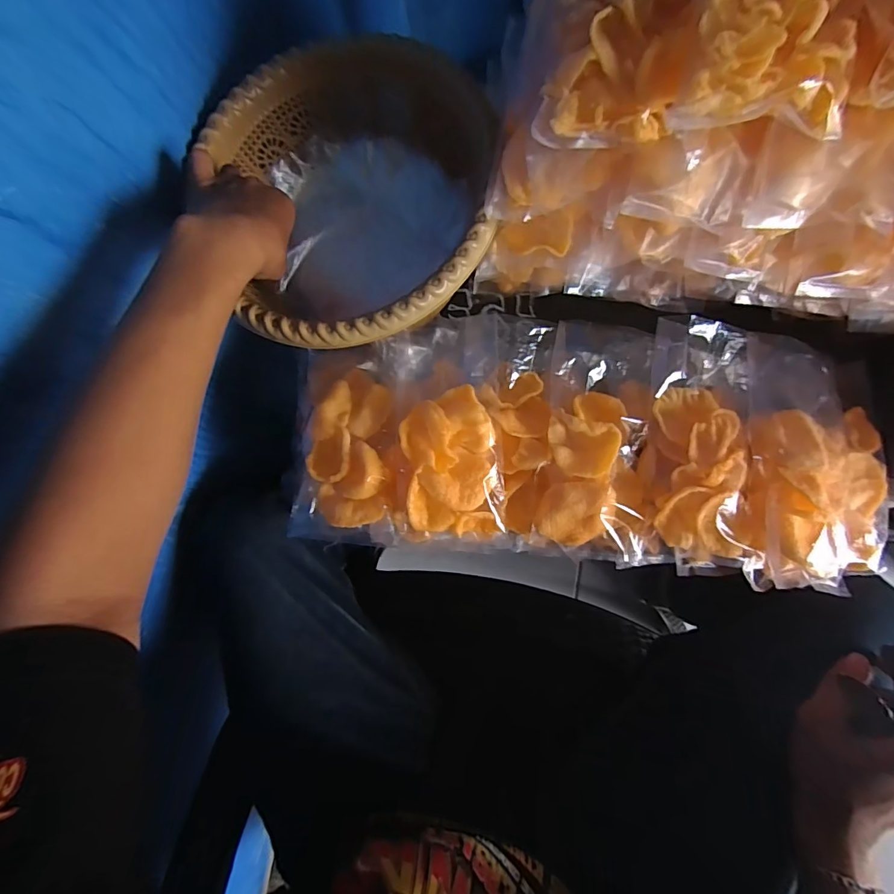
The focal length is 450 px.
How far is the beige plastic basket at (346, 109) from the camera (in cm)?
41.3
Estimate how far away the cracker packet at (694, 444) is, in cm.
38.3
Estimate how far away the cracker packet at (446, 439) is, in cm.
40.6
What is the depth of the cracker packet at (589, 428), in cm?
39.5
